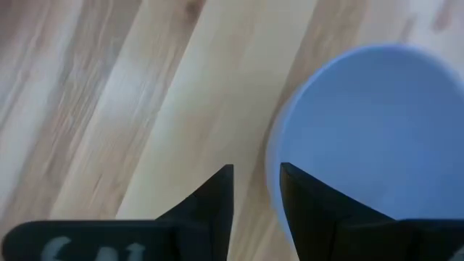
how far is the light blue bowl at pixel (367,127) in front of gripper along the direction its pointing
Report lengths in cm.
10.3 cm.
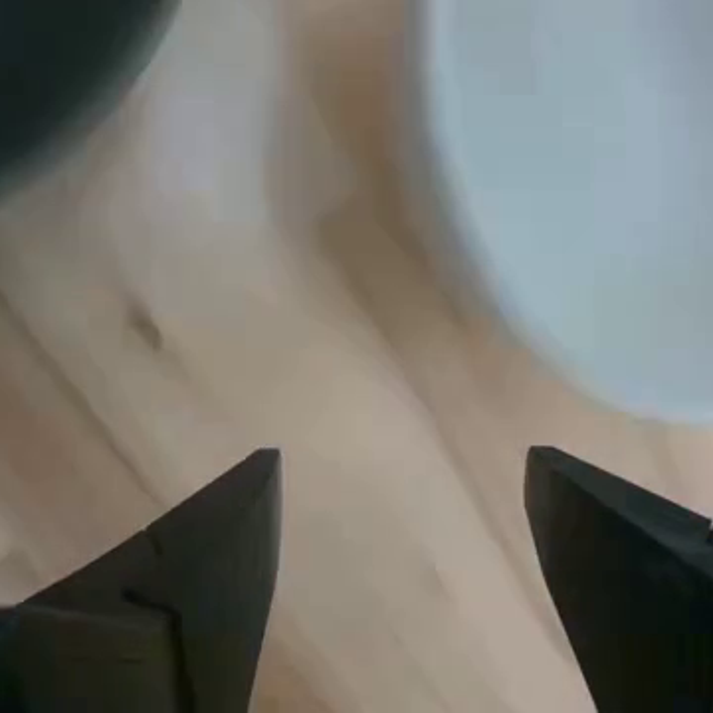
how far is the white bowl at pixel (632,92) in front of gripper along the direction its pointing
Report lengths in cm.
12.2 cm.
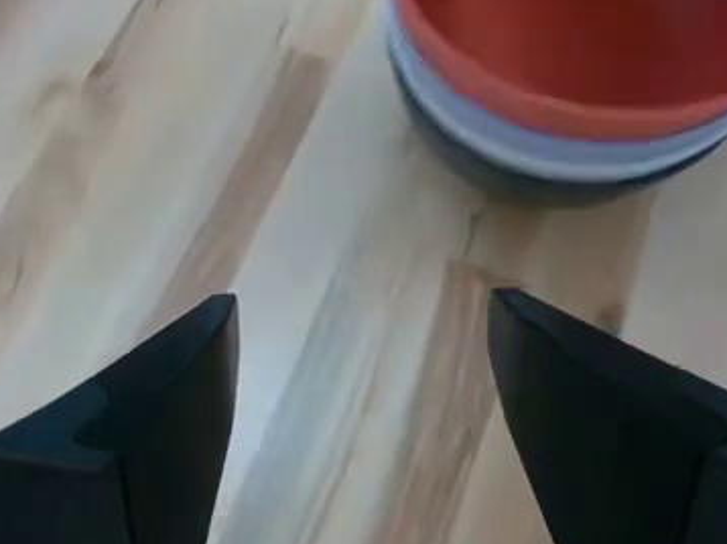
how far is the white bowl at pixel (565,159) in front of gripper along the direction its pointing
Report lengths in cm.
13.5 cm.
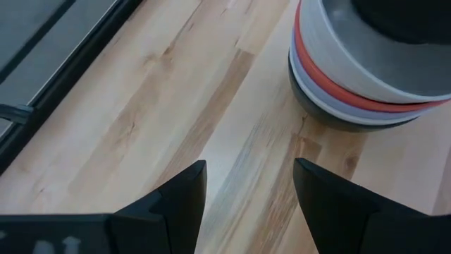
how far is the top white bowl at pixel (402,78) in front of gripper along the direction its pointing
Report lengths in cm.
5.6 cm.
